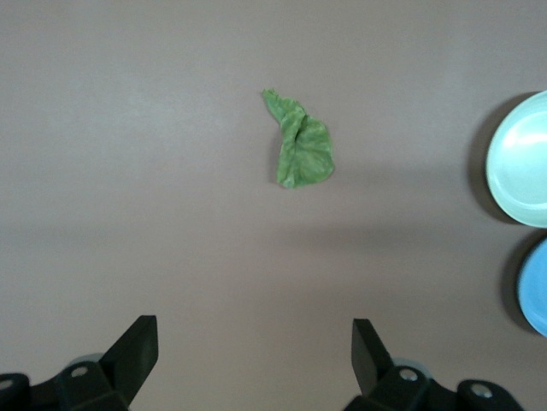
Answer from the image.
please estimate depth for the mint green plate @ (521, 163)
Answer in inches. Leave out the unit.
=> 19.2
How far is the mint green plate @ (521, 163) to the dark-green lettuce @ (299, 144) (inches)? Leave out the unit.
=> 13.0
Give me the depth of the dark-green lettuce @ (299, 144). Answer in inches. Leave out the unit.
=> 18.9
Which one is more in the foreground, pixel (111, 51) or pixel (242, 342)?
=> pixel (111, 51)
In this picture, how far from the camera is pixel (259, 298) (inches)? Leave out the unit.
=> 20.8
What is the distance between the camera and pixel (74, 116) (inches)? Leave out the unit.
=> 18.6
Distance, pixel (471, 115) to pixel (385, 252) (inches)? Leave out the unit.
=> 9.4
